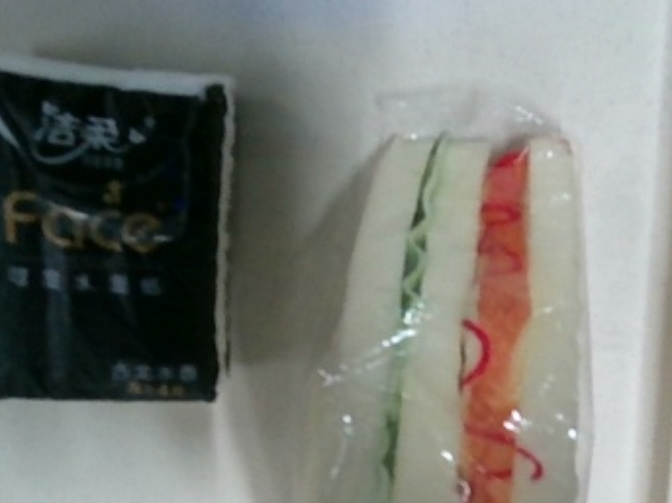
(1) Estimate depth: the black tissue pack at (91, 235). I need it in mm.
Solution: The depth is 169 millimetres.
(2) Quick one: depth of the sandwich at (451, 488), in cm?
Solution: Around 13.0 centimetres.
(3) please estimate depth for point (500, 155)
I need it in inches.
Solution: Approximately 7.6 inches.
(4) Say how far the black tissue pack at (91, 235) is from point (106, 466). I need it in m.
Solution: 0.073 metres
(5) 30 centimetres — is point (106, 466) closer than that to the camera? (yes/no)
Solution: yes
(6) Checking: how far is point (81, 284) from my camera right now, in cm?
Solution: 17.1 centimetres from the camera.
